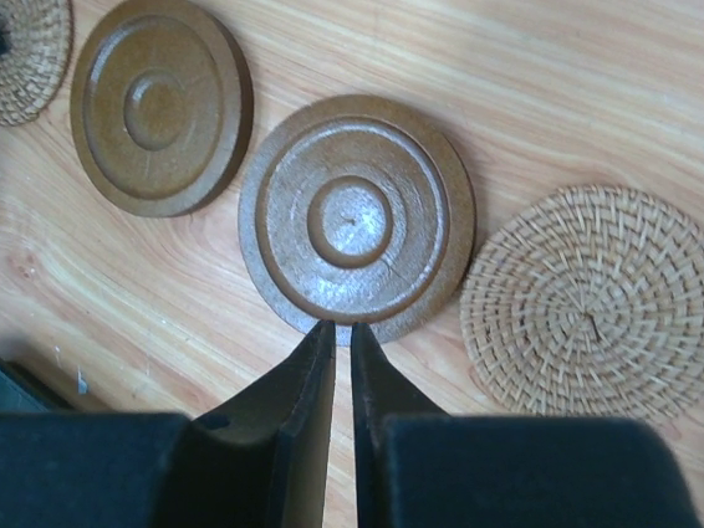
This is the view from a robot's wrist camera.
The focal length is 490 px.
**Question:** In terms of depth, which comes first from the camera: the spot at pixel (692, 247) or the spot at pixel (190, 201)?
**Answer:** the spot at pixel (692, 247)

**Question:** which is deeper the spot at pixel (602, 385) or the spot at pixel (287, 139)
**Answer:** the spot at pixel (287, 139)

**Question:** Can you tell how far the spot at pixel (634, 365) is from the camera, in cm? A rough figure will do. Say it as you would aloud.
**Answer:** eighteen centimetres

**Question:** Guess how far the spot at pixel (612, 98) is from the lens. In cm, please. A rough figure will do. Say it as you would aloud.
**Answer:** eighteen centimetres

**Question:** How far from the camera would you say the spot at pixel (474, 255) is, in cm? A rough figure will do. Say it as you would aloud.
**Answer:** twenty centimetres

